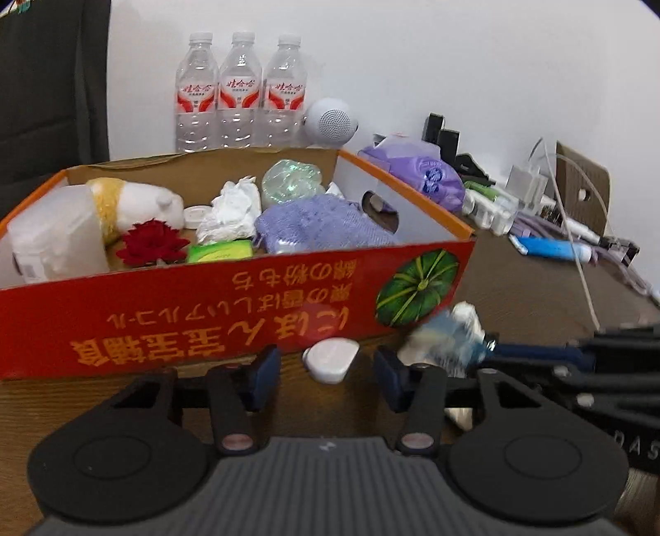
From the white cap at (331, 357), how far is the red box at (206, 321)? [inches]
My estimate is 2.7 in.
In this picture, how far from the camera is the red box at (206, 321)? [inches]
The camera is 5.3 in from the red box at (206, 321).
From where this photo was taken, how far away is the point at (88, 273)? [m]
Around 0.154 m.
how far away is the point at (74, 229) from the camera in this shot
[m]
Depth: 0.135 m.
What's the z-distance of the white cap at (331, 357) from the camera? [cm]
The camera is 16.2 cm from the white cap at (331, 357).
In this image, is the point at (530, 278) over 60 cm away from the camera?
No
